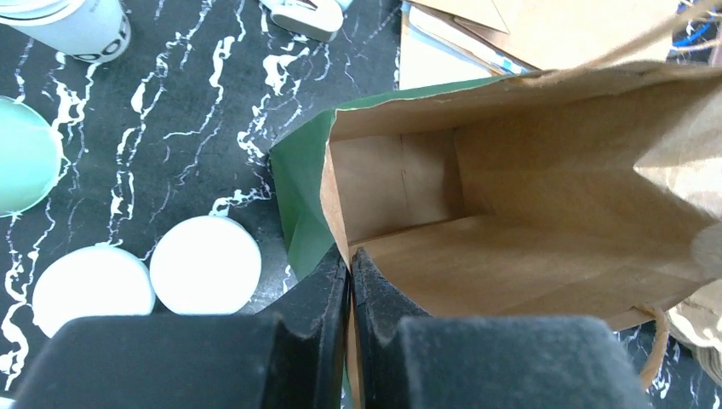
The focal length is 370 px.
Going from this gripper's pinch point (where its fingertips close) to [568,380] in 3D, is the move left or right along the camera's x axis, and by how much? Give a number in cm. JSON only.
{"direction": "right", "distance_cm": 2.0}

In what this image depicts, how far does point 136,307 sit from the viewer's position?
1.068 ft

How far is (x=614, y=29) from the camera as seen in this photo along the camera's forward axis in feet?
1.349

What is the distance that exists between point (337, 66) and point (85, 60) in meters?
0.230

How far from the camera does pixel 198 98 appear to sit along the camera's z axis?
13.85 inches

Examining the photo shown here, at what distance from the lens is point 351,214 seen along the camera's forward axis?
0.355 metres

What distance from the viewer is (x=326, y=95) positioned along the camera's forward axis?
1.251 ft

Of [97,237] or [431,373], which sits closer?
[431,373]

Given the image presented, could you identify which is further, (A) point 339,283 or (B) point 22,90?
(B) point 22,90

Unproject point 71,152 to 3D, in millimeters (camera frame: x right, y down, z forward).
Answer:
(-255, -50, 327)

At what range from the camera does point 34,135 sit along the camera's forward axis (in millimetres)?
296

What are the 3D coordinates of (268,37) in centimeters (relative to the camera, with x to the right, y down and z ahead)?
(-8.6, -17.0, 36.6)

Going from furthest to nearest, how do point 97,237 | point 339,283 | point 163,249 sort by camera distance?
1. point 97,237
2. point 163,249
3. point 339,283

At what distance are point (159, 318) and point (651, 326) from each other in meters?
0.648

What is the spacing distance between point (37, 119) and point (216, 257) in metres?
0.193

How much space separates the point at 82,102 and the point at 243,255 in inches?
7.88

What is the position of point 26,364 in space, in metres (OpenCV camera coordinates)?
(-0.291, 0.139, 0.324)

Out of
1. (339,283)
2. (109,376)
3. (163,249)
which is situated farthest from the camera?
(163,249)

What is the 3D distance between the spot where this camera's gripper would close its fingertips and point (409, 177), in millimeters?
227

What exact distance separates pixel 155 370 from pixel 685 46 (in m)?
0.690

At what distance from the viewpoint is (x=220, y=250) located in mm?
322

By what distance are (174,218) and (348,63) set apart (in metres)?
0.234

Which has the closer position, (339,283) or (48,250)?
(339,283)

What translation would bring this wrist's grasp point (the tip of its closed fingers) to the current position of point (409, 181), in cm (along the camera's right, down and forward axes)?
(5.7, -4.4, 21.5)

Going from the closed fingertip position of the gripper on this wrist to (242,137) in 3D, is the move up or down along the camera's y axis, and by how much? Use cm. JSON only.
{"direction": "up", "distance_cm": 8.7}

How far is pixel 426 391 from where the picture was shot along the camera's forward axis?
0.098 ft

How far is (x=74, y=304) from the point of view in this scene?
12.07 inches
